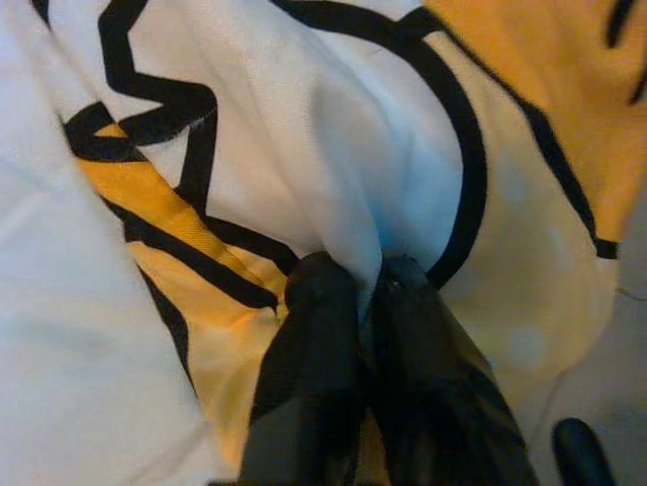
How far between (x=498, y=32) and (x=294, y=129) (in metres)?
0.063

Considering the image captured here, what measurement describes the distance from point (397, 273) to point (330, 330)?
0.067ft

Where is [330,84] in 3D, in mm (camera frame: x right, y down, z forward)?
(1, -28, 72)

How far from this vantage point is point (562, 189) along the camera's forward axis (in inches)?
4.07

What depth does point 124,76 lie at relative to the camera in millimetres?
95

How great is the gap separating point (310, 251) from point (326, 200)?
1.8cm

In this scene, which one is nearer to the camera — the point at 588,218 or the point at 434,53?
the point at 434,53

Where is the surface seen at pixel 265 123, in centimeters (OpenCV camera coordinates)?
(-1.1, -2.1, 7.1)

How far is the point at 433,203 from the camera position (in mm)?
91

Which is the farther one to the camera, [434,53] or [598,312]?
[598,312]

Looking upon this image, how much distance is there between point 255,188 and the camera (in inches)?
3.36

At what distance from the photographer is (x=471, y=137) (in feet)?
0.298

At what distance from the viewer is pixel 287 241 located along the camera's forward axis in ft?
0.295

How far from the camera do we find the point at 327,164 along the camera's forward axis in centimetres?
7.0

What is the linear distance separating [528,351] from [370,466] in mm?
55

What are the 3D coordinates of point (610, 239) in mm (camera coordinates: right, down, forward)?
(79, -2, 113)

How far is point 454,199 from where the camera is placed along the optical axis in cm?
9.3

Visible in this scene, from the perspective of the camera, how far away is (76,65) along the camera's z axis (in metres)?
0.099

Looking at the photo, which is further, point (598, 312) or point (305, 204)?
point (598, 312)

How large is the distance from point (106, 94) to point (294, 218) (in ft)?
0.185

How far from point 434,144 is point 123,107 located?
0.072 metres
